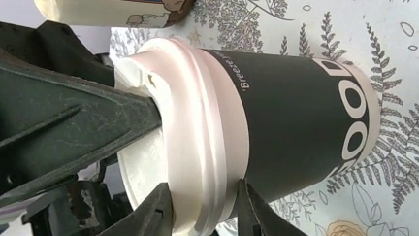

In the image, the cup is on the right.
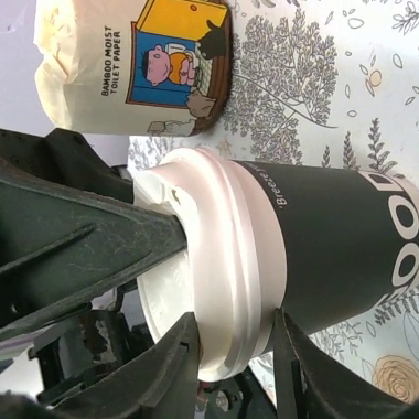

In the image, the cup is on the right.
